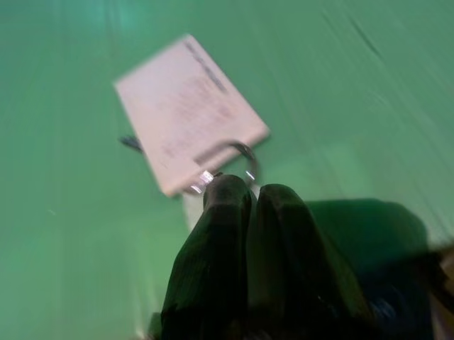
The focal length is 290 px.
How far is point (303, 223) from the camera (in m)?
0.071
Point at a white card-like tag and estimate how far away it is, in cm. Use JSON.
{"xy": [185, 108], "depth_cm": 13.5}
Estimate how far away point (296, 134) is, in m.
0.130
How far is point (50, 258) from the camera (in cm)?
14.0
